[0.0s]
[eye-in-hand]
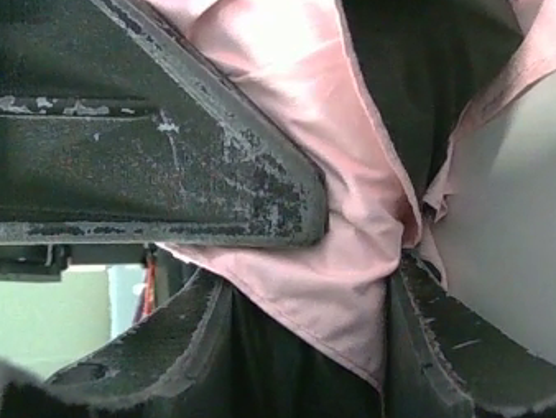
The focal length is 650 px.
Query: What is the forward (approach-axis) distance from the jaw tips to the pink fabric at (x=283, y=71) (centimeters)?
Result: 0.6 centimeters.
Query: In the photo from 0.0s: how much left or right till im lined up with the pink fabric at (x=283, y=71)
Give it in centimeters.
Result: Left by 0.6 centimeters.
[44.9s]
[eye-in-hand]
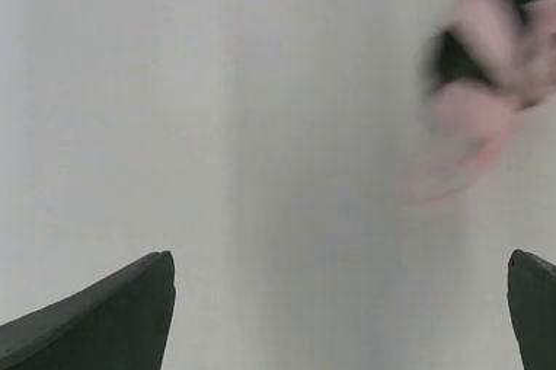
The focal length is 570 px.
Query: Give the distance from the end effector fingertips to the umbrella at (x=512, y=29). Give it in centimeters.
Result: 24.9 centimeters.
